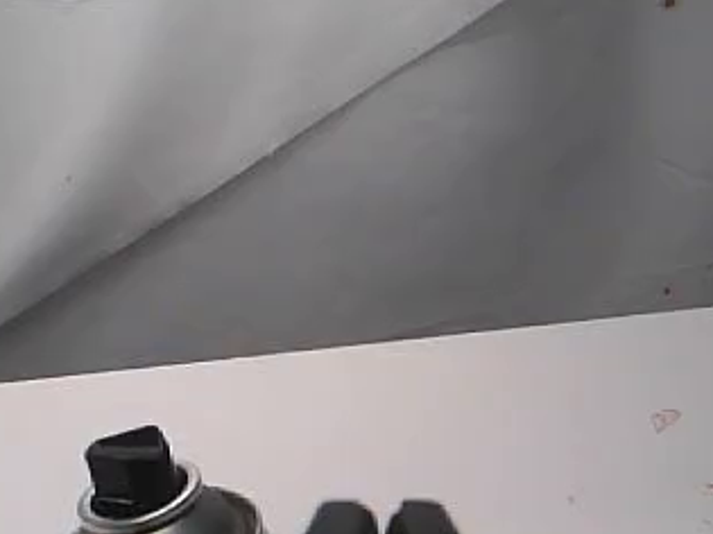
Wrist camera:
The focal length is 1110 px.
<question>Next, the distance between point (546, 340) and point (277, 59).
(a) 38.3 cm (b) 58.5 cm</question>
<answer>a</answer>
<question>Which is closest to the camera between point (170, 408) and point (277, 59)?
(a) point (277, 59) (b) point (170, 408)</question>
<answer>b</answer>
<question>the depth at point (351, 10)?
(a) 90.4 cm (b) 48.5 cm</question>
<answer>a</answer>
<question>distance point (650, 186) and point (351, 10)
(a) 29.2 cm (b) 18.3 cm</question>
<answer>a</answer>
